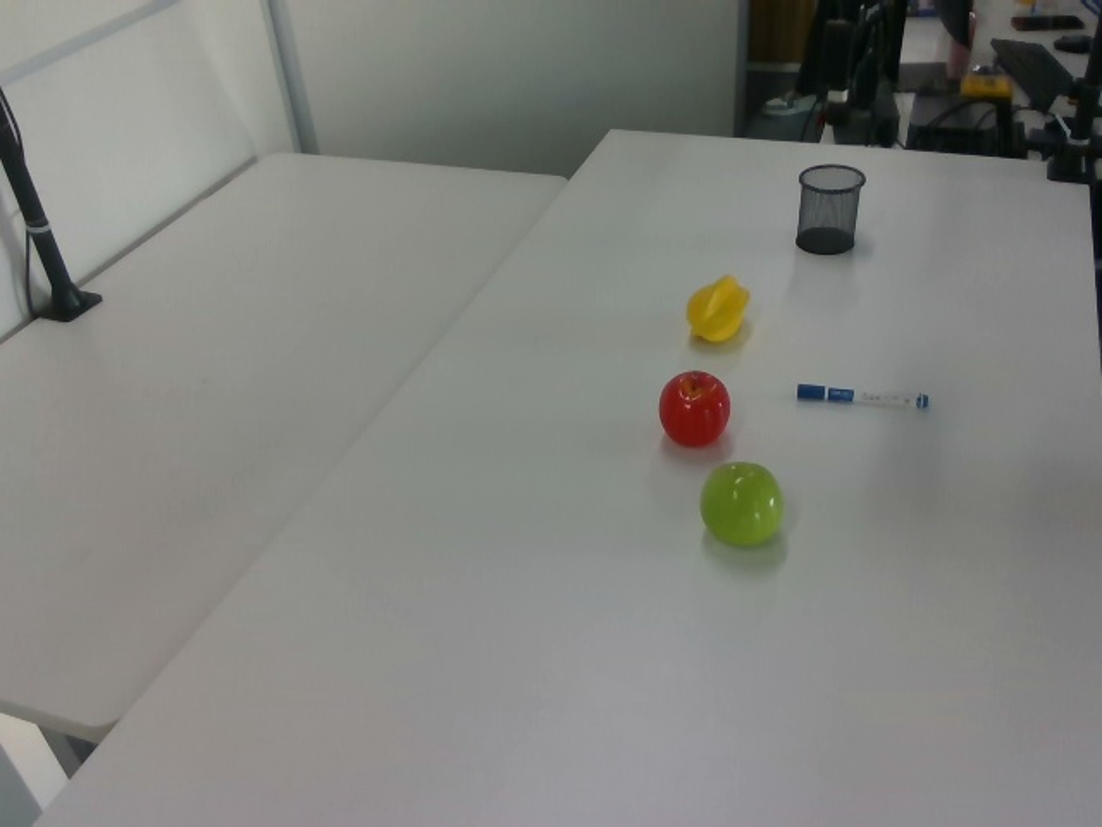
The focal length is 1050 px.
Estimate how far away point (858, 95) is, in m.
1.116
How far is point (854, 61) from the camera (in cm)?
101.7
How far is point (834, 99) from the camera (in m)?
1.033
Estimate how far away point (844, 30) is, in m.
0.983
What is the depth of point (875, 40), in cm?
106.0
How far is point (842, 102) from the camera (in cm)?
103.1
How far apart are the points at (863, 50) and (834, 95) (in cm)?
4.8
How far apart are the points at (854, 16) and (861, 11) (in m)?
0.010
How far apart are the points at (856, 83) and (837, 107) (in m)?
0.101
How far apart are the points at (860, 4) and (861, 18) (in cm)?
1.5
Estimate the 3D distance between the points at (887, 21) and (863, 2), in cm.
10.3
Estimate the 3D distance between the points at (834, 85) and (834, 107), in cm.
3.0
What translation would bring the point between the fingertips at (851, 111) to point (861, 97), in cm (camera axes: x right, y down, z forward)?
2.0, -2.3, 3.0
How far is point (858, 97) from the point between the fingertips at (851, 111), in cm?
4.3
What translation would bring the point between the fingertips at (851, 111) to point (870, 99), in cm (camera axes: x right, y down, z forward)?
2.8, -2.0, 2.7
